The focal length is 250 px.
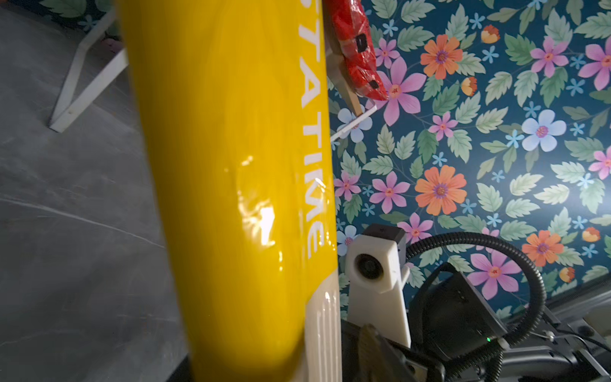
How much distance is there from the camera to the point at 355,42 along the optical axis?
290 mm

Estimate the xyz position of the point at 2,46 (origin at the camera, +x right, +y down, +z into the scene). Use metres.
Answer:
(-0.353, -0.158, 0.279)

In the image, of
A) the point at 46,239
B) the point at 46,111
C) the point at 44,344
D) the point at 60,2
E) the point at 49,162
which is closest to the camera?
the point at 44,344

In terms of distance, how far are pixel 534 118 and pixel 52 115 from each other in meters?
0.88

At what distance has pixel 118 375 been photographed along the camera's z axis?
0.22m

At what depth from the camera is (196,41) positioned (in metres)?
0.05

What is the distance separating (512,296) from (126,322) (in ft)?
2.79

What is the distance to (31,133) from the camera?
10.20 inches

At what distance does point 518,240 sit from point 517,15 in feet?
1.57

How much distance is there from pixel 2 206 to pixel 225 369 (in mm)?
289

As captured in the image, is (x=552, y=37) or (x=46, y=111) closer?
(x=46, y=111)

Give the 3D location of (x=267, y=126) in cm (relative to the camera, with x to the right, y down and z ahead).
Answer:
(-0.9, -1.4, 5.7)

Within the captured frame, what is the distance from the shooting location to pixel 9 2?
33.6 cm

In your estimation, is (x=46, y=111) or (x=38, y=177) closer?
(x=38, y=177)

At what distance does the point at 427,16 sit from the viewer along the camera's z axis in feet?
1.94

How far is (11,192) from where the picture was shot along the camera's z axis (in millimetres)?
217

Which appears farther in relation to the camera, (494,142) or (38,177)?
(494,142)

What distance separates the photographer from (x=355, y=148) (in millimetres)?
661

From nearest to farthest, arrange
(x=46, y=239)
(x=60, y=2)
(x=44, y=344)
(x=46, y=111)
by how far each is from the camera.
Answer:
(x=44, y=344) < (x=46, y=239) < (x=46, y=111) < (x=60, y=2)

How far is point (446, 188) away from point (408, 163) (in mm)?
112

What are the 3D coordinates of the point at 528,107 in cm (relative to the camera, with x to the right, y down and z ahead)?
(50.2, -17.6, 59.7)

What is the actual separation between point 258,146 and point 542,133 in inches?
30.82

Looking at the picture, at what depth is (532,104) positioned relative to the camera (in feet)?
1.95
